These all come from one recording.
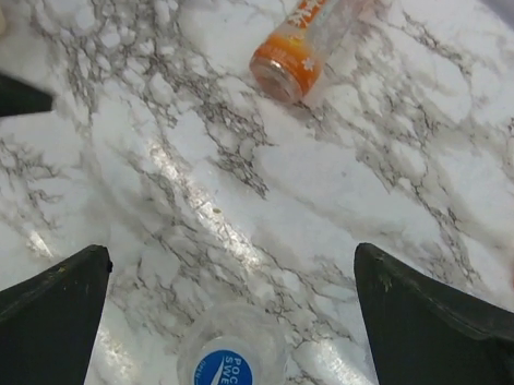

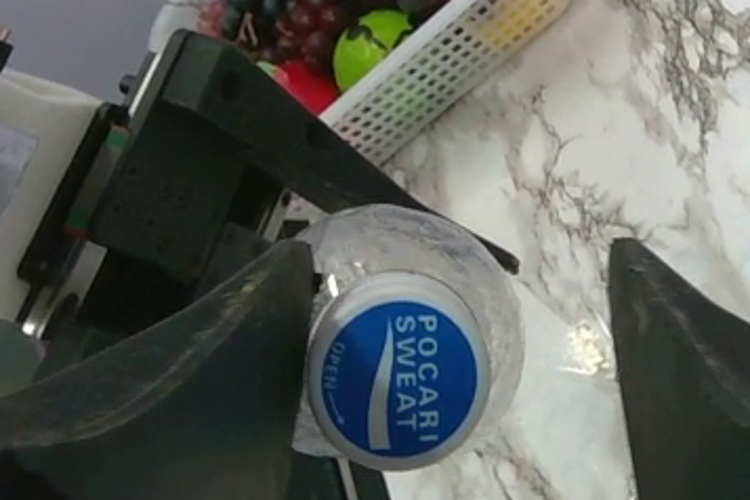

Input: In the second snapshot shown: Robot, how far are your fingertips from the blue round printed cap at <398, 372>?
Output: Approximately 0.026 m.
